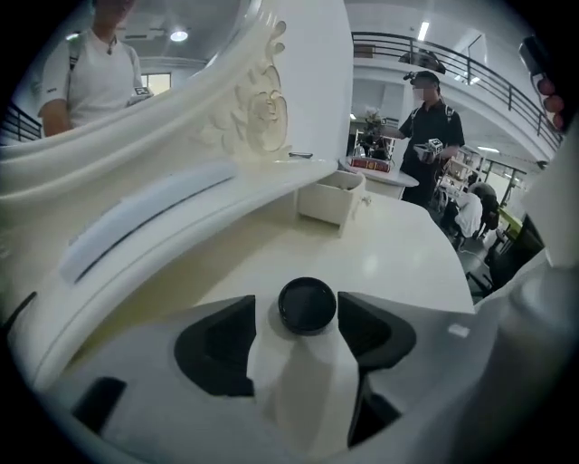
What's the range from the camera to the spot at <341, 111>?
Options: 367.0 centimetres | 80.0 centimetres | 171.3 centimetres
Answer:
80.0 centimetres
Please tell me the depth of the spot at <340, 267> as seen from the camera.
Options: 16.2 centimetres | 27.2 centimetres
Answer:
16.2 centimetres
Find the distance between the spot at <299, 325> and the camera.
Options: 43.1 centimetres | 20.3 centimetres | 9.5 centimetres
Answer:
9.5 centimetres
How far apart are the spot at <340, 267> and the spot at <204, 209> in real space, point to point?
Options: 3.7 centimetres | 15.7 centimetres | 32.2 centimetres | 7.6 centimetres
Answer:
15.7 centimetres
